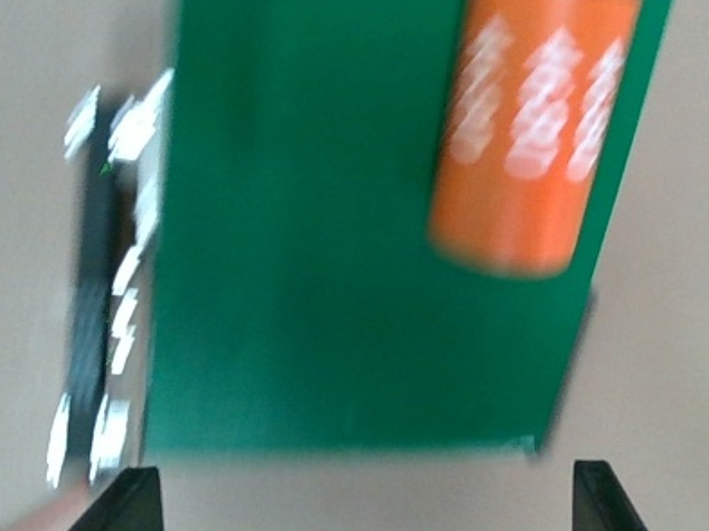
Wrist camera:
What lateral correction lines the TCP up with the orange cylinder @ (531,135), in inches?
Approximately 1.7 in right.
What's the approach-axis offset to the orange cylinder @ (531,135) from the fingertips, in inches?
1.8 in ahead.
